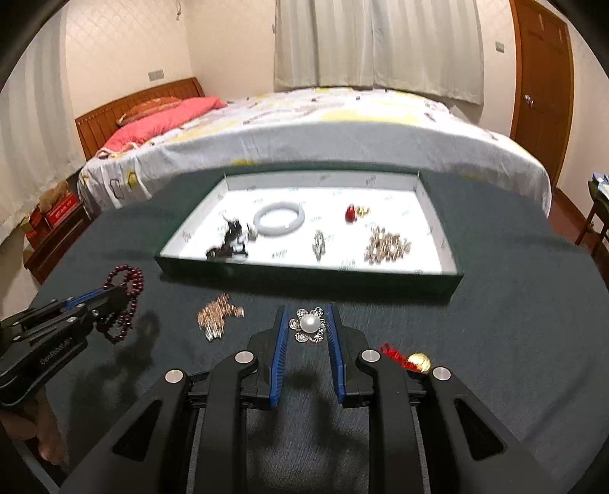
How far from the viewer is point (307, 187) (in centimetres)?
36.5

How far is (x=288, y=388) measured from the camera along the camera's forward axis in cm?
15.4

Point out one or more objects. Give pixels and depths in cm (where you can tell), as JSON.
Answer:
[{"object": "white bangle", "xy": [280, 219]}, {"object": "rose-gold chain", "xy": [217, 315]}, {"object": "gold coin", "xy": [409, 359], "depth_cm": 15.2}, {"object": "pearl", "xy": [308, 325], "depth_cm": 12.0}, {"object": "red charm", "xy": [352, 213], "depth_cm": 28.7}]

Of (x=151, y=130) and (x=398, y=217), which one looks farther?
(x=151, y=130)

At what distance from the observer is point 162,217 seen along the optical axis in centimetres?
35.8

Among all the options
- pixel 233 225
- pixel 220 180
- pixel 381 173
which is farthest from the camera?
pixel 220 180

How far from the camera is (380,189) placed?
0.34 meters

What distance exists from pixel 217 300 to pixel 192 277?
5.2cm

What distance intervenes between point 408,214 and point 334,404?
24.7cm

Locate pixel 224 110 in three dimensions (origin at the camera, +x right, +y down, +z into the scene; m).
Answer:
(-0.504, -0.873, 1.149)

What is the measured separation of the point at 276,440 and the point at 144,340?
0.17 meters

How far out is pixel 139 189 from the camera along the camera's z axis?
0.70 meters

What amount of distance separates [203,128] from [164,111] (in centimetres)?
72.1

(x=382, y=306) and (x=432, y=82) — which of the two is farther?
(x=432, y=82)

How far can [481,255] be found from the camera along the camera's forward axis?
0.748 ft

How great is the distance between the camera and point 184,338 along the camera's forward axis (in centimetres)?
19.0

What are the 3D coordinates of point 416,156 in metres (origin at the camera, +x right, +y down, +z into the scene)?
(0.237, -0.215, 0.439)

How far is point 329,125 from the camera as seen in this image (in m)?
0.47
